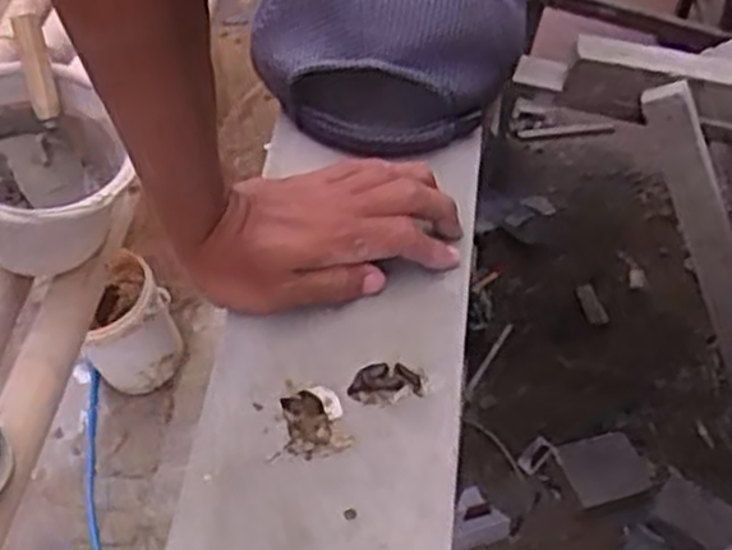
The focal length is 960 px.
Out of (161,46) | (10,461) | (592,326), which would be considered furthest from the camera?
(592,326)

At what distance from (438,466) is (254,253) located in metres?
0.143

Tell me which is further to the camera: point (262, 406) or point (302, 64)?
point (302, 64)

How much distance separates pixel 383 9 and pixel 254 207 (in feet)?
0.480

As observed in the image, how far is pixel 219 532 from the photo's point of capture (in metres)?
0.436

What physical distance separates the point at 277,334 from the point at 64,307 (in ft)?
2.094

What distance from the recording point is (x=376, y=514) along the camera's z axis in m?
0.445

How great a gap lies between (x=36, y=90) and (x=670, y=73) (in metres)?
0.762

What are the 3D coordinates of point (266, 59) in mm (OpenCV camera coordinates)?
(-63, -131, 609)

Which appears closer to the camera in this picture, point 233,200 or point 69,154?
point 233,200

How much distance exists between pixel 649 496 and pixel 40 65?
63.51 inches

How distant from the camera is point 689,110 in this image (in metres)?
1.275

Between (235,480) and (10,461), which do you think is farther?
(10,461)

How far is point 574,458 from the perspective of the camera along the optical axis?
88.18 inches

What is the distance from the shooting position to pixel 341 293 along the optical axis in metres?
0.524

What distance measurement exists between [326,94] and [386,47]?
42mm

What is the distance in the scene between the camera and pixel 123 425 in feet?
8.223

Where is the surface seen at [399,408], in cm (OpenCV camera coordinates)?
(1.6, 6.8, 48.8)

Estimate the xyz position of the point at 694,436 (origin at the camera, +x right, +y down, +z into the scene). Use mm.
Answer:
(741, 372, 2255)

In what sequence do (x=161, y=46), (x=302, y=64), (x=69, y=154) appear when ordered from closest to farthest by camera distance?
(x=161, y=46) < (x=302, y=64) < (x=69, y=154)

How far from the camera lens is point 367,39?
1.893 ft

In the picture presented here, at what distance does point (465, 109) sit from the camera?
60.3 centimetres

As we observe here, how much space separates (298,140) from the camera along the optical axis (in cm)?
60.1
